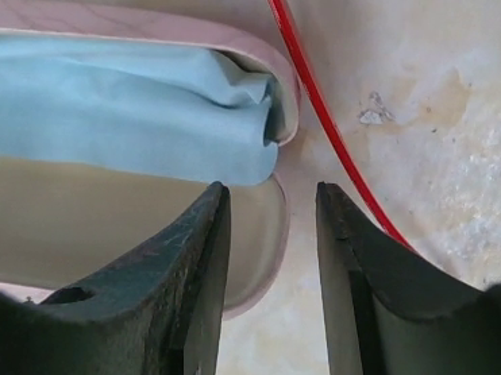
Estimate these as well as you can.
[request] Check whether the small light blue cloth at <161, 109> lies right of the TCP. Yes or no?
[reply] No
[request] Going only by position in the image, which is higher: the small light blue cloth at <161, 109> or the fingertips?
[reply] The small light blue cloth at <161, 109>
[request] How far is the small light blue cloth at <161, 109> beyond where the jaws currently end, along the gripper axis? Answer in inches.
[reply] 1.4
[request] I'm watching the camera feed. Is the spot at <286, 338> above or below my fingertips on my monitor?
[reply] Below
